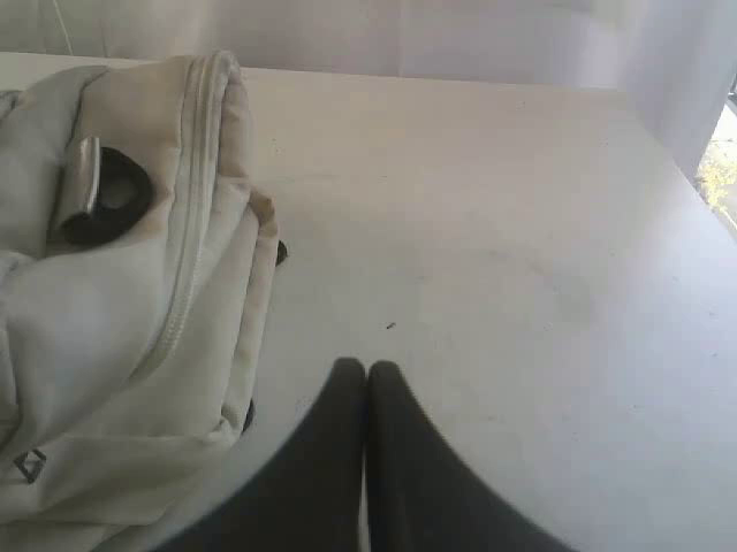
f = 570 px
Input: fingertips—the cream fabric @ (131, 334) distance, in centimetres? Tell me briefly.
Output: The cream fabric lies roughly 14.9 cm from the fingertips.
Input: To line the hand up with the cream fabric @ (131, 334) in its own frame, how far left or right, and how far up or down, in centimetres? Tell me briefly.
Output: The gripper should go 9.5 cm left and 4.2 cm down.
